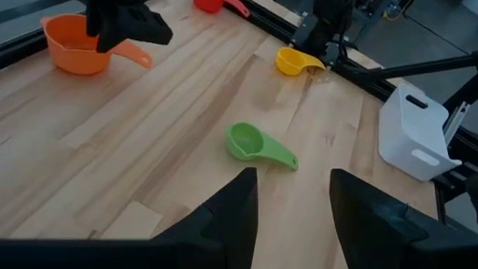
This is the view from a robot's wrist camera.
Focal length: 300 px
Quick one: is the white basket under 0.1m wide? No
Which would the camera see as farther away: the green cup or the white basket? The white basket
